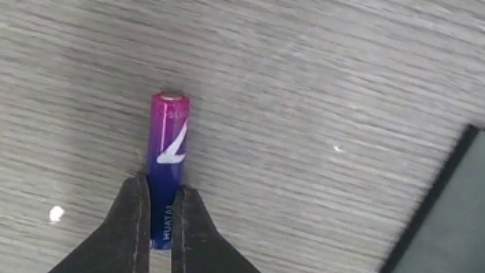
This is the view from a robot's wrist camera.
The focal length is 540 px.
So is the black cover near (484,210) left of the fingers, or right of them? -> right
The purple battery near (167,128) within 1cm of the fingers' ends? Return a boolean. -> False
